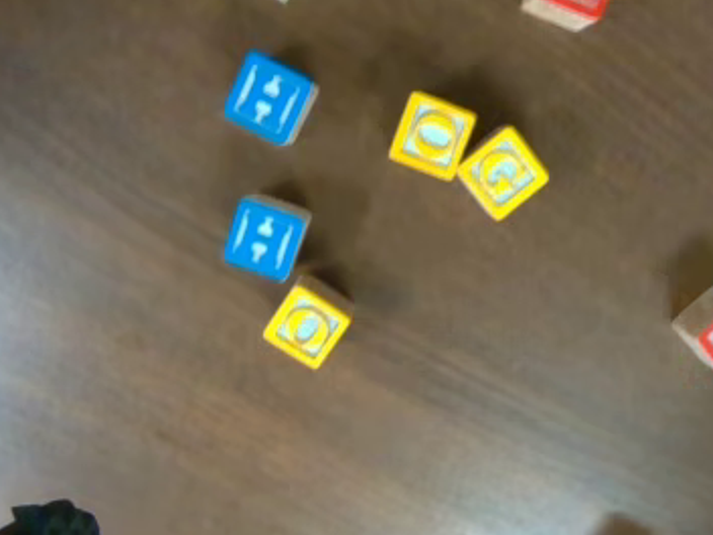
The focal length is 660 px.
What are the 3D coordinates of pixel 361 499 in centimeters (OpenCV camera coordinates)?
(0.3, 12.8, 35.9)

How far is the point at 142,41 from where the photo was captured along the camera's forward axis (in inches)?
12.57

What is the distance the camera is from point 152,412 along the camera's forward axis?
0.35 meters

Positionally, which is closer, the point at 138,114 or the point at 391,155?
the point at 391,155

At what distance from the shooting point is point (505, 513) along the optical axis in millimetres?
356

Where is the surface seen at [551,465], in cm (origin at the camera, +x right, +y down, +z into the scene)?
(10.8, 10.9, 34.9)

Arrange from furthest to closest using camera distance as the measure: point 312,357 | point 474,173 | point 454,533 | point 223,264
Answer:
point 454,533 → point 223,264 → point 312,357 → point 474,173

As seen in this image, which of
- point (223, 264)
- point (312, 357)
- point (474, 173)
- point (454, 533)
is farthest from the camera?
point (454, 533)

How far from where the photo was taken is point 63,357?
35.1 centimetres

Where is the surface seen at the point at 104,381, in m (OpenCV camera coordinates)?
(-0.130, 0.060, 0.353)

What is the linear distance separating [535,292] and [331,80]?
14.5cm

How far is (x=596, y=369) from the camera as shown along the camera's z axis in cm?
33.7

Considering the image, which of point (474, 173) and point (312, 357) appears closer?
point (474, 173)

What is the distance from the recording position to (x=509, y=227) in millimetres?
326

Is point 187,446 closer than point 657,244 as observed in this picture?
No

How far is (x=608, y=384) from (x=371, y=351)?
5.04 inches

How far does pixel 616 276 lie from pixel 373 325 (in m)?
0.13

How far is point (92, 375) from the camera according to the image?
1.155ft

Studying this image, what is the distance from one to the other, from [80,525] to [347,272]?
0.25 meters

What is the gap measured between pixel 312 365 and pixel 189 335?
0.07 meters

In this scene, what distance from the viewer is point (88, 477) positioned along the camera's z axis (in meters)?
0.36

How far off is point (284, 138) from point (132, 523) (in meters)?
0.23

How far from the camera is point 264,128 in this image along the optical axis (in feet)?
0.96
